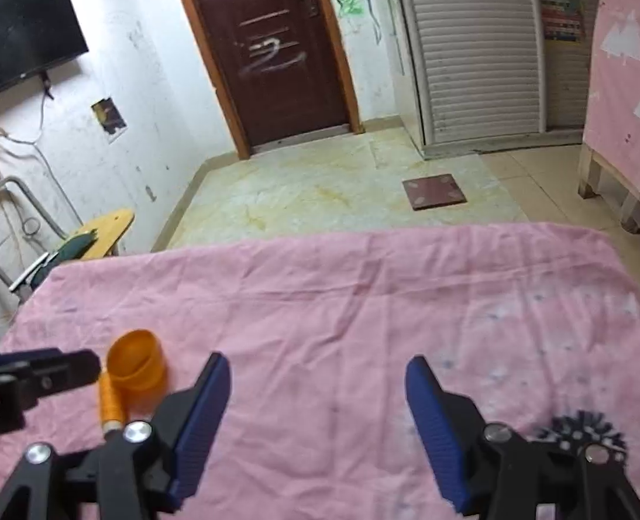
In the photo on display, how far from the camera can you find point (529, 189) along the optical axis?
151.1 centimetres

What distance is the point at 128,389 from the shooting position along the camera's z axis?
196mm

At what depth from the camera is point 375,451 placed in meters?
0.147

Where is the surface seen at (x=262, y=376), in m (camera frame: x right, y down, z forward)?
(-0.032, 0.065, 0.193)

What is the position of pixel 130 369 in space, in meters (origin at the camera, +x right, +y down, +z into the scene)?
(-0.128, 0.073, 0.212)

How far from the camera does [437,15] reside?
139.7cm

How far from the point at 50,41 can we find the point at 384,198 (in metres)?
1.718

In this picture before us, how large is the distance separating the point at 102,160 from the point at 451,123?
1.792 meters

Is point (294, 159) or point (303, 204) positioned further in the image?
point (294, 159)

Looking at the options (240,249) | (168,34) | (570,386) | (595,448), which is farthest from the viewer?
(168,34)

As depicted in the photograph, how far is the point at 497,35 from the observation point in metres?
1.428

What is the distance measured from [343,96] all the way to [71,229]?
1.895 metres

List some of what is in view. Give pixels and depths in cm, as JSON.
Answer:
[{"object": "brown door", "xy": [265, 26], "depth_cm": 201.1}]

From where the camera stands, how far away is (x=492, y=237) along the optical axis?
0.216 m

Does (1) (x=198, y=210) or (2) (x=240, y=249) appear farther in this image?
(1) (x=198, y=210)

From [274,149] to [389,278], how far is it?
2511 mm

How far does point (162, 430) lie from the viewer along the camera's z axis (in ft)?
0.249

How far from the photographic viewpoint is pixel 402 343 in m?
0.188
